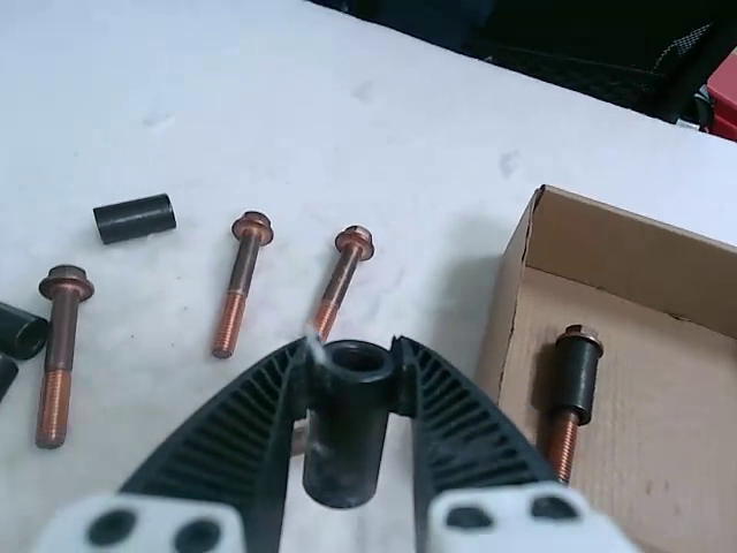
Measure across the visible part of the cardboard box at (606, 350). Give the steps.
Real size ~ 13.8 cm
Edges: (606, 205), (606, 512)
Size in pixels = 512 - 205 = 307 px
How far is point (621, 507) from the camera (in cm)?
21.5
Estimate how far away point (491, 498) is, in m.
0.079
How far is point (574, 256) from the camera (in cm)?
27.5
